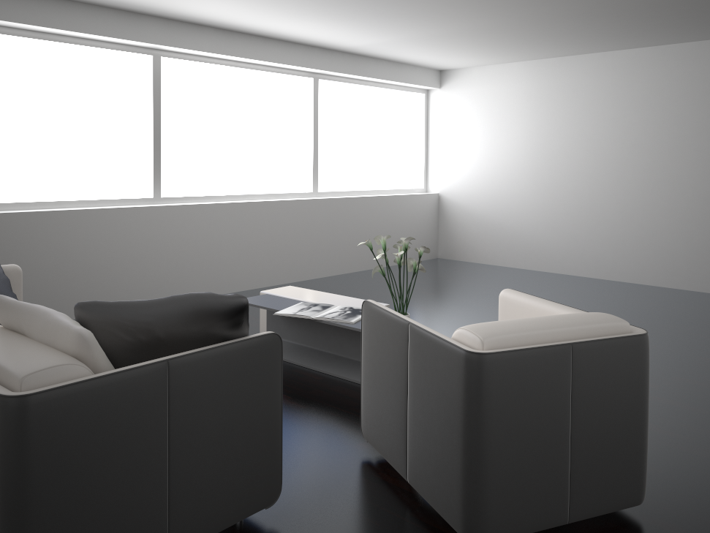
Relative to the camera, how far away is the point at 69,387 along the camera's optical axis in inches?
69.1

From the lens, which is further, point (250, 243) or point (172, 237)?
point (250, 243)

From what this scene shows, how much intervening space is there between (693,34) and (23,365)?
6.26m

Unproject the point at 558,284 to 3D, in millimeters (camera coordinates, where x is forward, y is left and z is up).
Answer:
(6864, -2148, -179)

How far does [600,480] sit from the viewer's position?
230 cm

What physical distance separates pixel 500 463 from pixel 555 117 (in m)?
5.96

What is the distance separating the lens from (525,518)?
2.19m

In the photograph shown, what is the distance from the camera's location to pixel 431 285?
22.1 feet

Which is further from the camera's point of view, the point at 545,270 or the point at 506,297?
the point at 545,270

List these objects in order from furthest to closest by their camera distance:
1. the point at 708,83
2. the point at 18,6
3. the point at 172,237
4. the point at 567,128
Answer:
the point at 567,128 > the point at 708,83 > the point at 172,237 > the point at 18,6

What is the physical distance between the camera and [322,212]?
23.0ft

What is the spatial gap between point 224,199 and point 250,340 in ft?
14.2

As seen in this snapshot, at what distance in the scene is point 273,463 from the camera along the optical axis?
7.72 ft

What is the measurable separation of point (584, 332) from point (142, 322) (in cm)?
148

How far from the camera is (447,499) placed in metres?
2.24

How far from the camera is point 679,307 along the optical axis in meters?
5.78

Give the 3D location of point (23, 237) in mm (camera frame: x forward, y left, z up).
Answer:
(4839, 2472, 217)

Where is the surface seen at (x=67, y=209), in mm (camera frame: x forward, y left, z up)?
(5089, 2269, 452)

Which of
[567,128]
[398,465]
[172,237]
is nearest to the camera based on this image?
[398,465]

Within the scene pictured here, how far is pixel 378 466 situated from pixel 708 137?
207 inches

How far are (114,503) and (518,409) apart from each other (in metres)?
1.23

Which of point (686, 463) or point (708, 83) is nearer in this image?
point (686, 463)

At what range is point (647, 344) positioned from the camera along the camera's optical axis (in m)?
2.31
